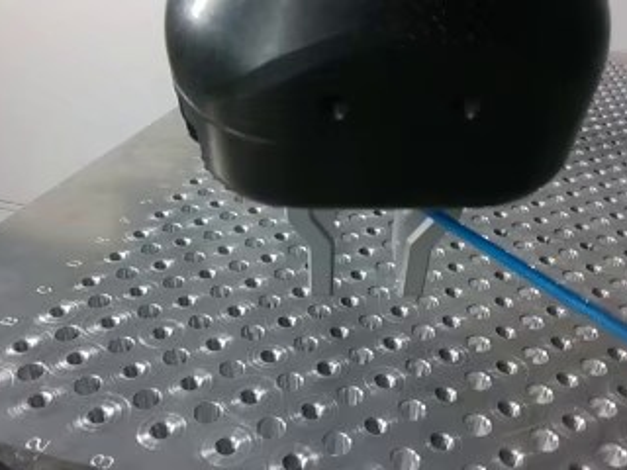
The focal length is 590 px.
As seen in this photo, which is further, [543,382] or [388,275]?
[388,275]

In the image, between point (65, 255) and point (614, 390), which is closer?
point (614, 390)

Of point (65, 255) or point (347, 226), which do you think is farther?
point (347, 226)

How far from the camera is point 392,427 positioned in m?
0.180

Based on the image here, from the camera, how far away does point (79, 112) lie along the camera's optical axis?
143.0cm

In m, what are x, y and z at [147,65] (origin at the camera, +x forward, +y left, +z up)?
(1.323, 0.362, 0.370)

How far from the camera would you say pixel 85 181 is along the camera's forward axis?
31.5 cm

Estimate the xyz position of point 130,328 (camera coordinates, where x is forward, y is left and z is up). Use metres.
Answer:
(0.213, 0.066, -0.033)

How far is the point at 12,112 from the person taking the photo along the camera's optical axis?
4.855ft

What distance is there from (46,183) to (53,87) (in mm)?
273

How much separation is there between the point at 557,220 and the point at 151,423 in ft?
0.744

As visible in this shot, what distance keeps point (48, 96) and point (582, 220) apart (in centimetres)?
139.6

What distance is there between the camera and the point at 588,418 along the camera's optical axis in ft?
0.615

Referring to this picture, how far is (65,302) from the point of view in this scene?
0.736 ft

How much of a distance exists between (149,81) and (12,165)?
49.7cm

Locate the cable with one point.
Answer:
[584,310]

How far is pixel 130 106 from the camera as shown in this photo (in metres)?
1.386

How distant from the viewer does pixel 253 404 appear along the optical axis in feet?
0.607
